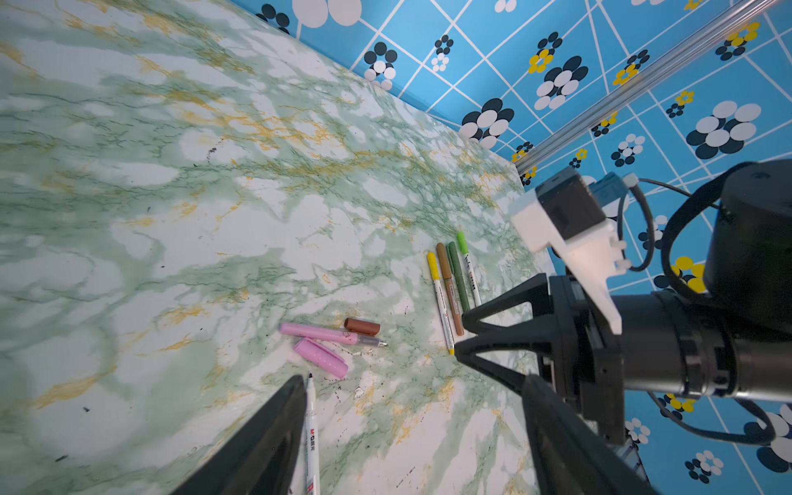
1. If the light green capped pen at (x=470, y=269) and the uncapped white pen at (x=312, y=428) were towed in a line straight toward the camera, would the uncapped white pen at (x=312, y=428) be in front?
yes
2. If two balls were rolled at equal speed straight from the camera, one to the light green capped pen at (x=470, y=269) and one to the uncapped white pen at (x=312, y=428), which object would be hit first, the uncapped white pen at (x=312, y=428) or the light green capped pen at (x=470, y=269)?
the uncapped white pen
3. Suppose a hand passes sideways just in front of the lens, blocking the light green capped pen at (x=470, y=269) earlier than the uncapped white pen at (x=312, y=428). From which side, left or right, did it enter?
right
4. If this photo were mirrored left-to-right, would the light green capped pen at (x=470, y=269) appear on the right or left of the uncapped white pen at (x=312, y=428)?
left
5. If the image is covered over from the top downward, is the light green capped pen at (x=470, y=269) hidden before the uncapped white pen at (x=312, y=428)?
yes
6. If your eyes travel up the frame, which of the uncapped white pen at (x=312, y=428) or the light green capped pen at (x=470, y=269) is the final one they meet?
the light green capped pen
